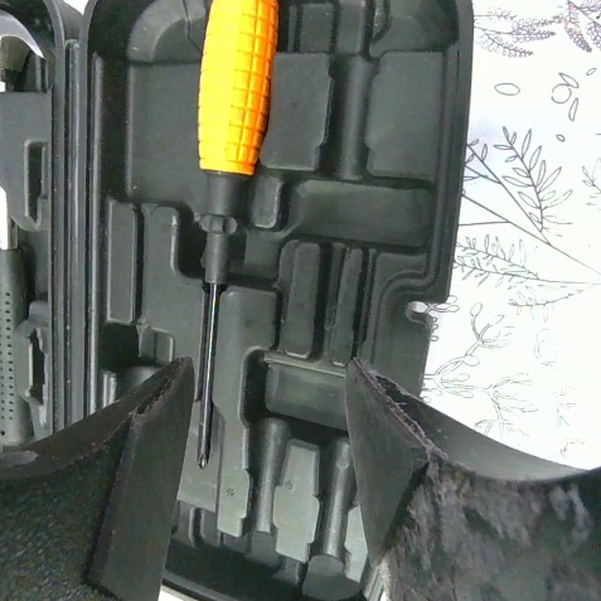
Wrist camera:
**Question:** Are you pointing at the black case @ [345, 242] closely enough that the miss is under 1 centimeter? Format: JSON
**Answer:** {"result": false}

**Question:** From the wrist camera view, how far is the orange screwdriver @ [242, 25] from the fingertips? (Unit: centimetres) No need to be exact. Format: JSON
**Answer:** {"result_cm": 12}

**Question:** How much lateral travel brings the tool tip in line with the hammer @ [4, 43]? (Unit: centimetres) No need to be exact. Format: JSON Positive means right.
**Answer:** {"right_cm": -12}

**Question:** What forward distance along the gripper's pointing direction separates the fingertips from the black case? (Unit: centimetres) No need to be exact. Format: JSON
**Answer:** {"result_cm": 5}

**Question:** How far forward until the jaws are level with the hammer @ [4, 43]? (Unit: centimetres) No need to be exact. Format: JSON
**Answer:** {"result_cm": 14}

